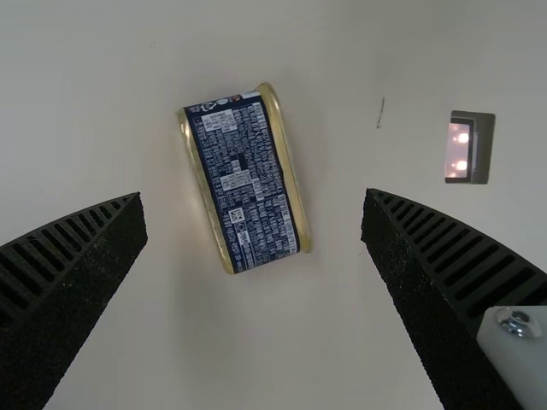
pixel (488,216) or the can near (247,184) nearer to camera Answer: The can near (247,184)
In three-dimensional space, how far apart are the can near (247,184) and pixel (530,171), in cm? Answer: 29.9 centimetres
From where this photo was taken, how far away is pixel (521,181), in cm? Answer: 31.8 centimetres
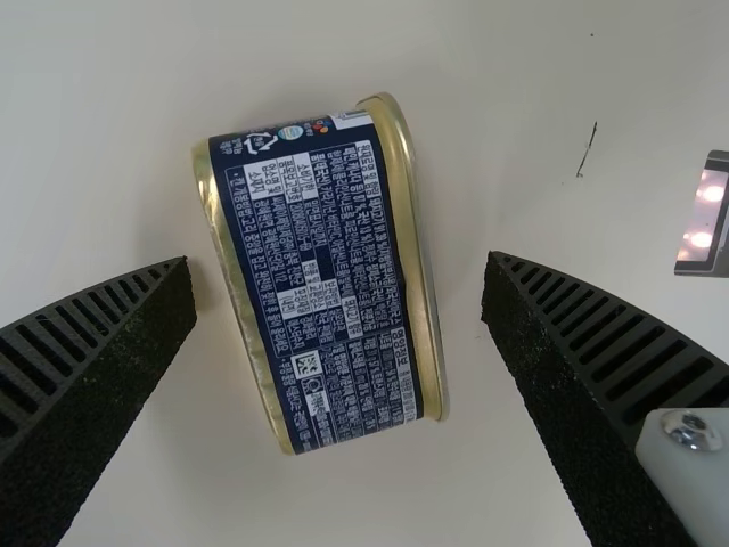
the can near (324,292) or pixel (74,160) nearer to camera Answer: The can near (324,292)
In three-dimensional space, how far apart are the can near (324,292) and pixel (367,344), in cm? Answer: 2.0 centimetres
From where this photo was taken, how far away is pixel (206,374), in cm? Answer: 17.0 centimetres
